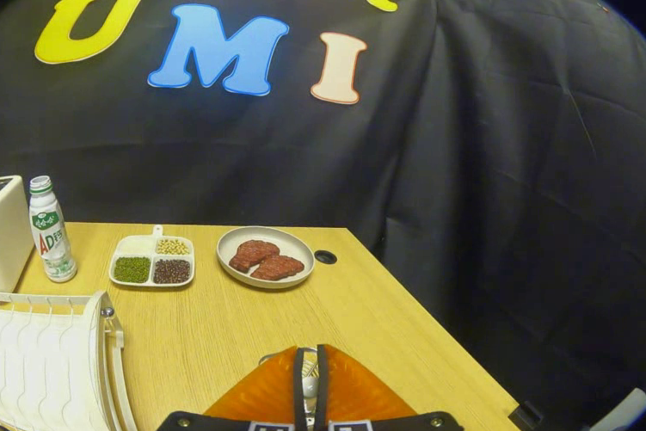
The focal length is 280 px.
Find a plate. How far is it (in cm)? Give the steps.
Location: (236, 237)
Endpoints: (217, 243), (311, 270)
Size in the image = √((311 − 217)² + (270 − 243)²) = 98 px
Physical size ≈ 19.9 cm
Depth = focal length × physical size ÷ size in the image = 280 × 19.9 ÷ 98 = 56.9 cm
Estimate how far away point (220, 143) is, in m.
0.704
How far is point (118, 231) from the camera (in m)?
0.497
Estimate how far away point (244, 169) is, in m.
0.779
